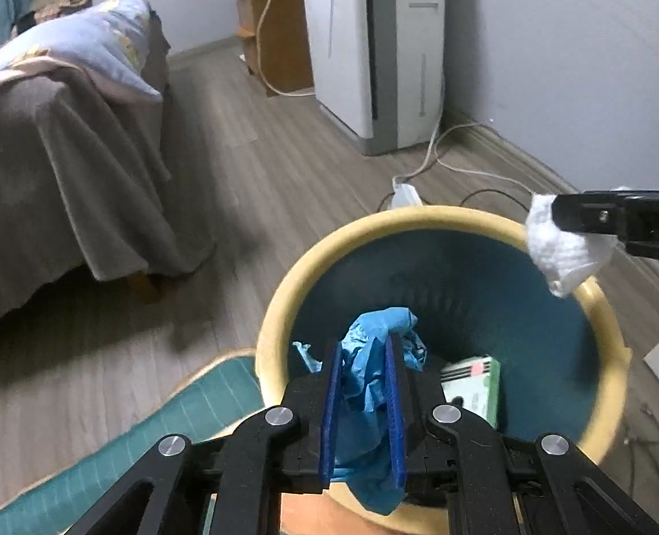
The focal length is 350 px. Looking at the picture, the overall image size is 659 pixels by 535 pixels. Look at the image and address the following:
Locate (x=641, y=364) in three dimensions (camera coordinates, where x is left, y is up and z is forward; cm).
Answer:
(-50.1, -16.4, 39.1)

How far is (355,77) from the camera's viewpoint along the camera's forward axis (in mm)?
735

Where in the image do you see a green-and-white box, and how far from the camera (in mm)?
(474,381), 348 mm

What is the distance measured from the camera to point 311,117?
1079mm

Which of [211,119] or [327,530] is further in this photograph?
[211,119]

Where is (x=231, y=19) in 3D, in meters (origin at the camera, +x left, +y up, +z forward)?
(0.839, 1.946, 2.226)

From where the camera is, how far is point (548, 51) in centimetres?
49.5

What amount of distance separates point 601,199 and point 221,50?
9.336 ft

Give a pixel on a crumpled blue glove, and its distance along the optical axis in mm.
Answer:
[376, 335], 117 mm

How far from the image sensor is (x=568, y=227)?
0.14 m

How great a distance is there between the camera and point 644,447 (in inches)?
11.97

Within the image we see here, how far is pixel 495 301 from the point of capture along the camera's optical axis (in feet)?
1.06

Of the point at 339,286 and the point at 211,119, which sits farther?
the point at 211,119

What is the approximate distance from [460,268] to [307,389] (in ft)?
0.87

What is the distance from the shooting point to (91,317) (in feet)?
2.00

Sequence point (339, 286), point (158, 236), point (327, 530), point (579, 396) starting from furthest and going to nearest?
point (158, 236), point (339, 286), point (579, 396), point (327, 530)

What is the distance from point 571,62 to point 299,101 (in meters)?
0.95

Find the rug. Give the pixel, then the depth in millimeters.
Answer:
[104,464], 192 millimeters

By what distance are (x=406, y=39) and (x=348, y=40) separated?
0.13 m

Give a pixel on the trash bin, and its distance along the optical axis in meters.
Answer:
[276,318], 0.239 meters

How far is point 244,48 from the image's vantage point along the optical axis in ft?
4.61
